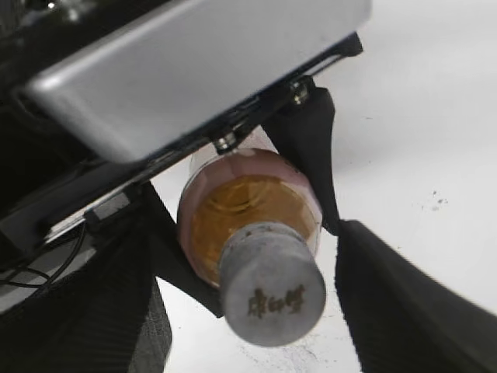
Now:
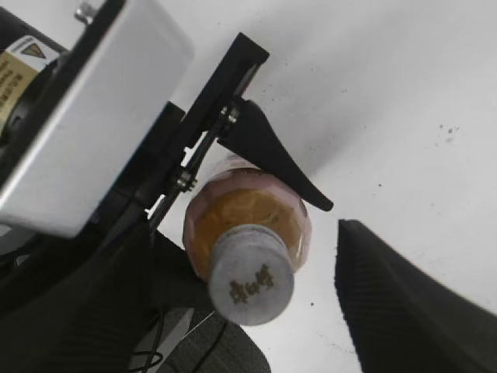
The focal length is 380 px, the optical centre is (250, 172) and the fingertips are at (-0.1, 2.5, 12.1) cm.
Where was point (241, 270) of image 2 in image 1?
[274, 280]
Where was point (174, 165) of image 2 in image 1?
[225, 123]
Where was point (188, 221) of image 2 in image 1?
[199, 185]
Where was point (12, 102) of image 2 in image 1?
out of view
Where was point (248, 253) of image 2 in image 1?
[291, 265]
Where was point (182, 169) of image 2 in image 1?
[229, 130]
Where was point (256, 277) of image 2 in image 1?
[286, 294]
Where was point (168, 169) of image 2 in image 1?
[220, 124]
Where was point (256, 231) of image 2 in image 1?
[297, 239]
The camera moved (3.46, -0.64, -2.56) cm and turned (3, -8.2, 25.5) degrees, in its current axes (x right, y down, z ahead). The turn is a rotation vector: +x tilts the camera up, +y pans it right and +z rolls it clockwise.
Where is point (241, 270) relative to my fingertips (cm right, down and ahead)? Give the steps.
Match in image 1: (274, 280)
Lens distortion: small
With the camera's turn undone = (274, 280) rotated by (-3, 8.2, -25.5) degrees = (380, 270)
Shift in x = 380 - 241 = 139 px
Pixels from centre = 380 - 250 = 130 px
Depth = (focal length * move right - pixels from centre * move ahead) / shift = (380 * 3.46 - 130 * (-2.56)) / 139 = (1314.8 - (-332.8)) / 139 = 1647.6 / 139 = 11.9 cm
Right of the camera = (x - centre x) * depth / focal length = (241 - 250) * 11.9 / 380 = -0.3 cm
Down from the camera = (y - centre y) * depth / focal length = (270 - 172) * 11.9 / 380 = 3.1 cm
Offset = (right, down, depth) - fingertips = (-0.3, 3.1, 11.9) - (-0.1, 2.5, 12.1) = (-0.2, 0.6, -0.2) cm
Between the fingers? yes
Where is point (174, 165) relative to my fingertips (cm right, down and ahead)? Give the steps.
Match in image 1: (225, 123)
Lens distortion: small
With the camera's turn undone = (225, 123) rotated by (-3, 8.2, -25.5) degrees = (263, 146)
Shift in x = 263 - 174 = 89 px
Pixels from centre = 263 - 250 = 13 px
Depth = (focal length * move right - pixels from centre * move ahead) / shift = (380 * 3.46 - 13 * (-2.56)) / 89 = (1314.8 - (-33.28)) / 89 = 1348.08 / 89 = 15.1 cm
Right of the camera = (x - centre x) * depth / focal length = (174 - 250) * 15.1 / 380 = -3.0 cm
Down from the camera = (y - centre y) * depth / focal length = (165 - 172) * 15.1 / 380 = -0.3 cm
Offset = (right, down, depth) - fingertips = (-3.0, -0.3, 15.1) - (-0.1, 2.5, 12.1) = (-2.9, -2.8, 3.0) cm
Between the fingers? no
